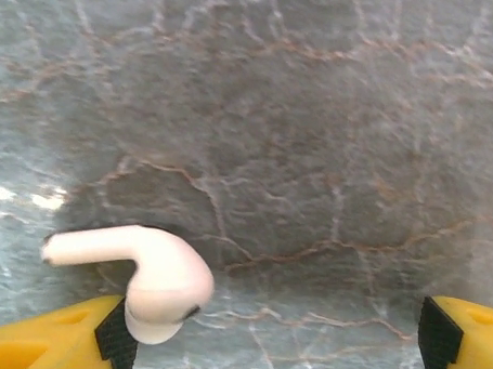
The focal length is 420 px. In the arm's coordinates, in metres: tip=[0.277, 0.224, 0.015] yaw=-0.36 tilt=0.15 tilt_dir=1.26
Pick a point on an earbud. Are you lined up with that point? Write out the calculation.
Earbud: pixel (170, 285)
Going straight down, the gripper lands at: (279, 314)
Error right in the picture ≈ -0.021 m
Error up in the picture ≈ 0.013 m
Picture right, in the arm's axes = (cos(yaw), sin(yaw)) = (cos(-0.36), sin(-0.36)) = (0.936, -0.352)
Picture up, in the arm's axes = (-sin(yaw), cos(yaw)) = (0.352, 0.936)
Move = error right × picture right + error up × picture up = -0.021 × (0.936, -0.352) + 0.013 × (0.352, 0.936) = (-0.015, 0.020) m
Target = tip + move = (0.277, 0.224) + (-0.015, 0.020) = (0.262, 0.244) m
Distance to move = √((-0.015)² + 0.020²) = 0.025 m
Lined up (within 0.02 m)? 0.025 ≥ 0.02, so no
